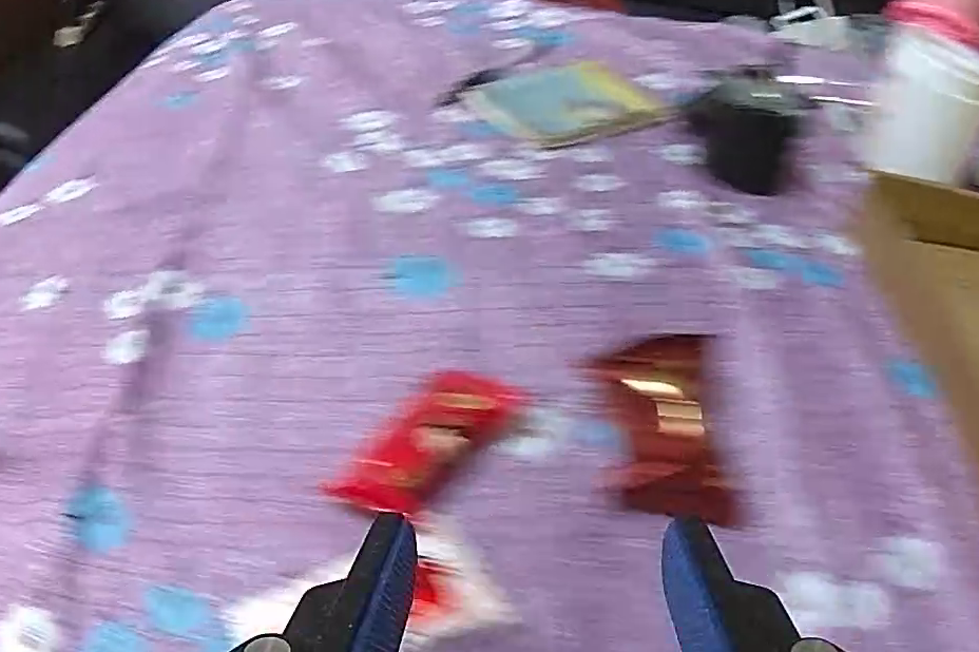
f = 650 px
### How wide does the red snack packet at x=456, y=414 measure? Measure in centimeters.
About 2.5 centimeters

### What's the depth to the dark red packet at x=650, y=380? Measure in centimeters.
About 21.2 centimeters

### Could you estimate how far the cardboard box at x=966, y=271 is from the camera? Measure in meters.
About 0.318 meters

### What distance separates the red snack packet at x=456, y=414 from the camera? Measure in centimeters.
About 20.7 centimeters

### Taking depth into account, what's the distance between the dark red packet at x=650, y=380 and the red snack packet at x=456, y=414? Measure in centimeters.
About 6.4 centimeters

